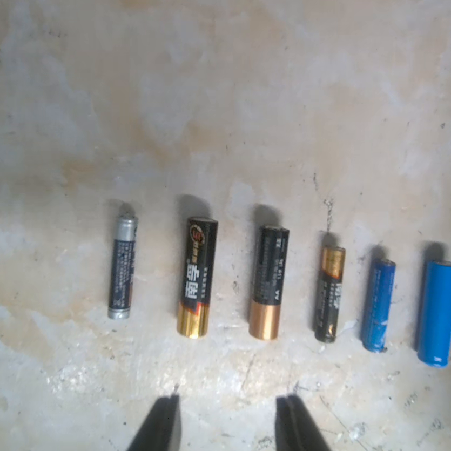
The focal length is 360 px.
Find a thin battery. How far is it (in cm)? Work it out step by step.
Pixel: (122, 273)
Endpoints: (118, 319), (127, 215)
Span in the image = sqrt((127 - 118)^2 + (319 - 215)^2) = 104 px
True span ≈ 4.3 cm
Distance = focal length * true span / span in the image = 360 * 4.3 / 104 = 14.9 cm
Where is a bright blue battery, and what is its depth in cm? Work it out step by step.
Pixel: (442, 273)
Endpoints: (431, 364), (443, 261)
Span in the image = sqrt((443 - 431)^2 + (364 - 261)^2) = 104 px
True span ≈ 4.9 cm
Distance = focal length * true span / span in the image = 360 * 4.9 / 104 = 17.0 cm
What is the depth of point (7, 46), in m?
0.149
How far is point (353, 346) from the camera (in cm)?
18.5
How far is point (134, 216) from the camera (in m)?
0.163
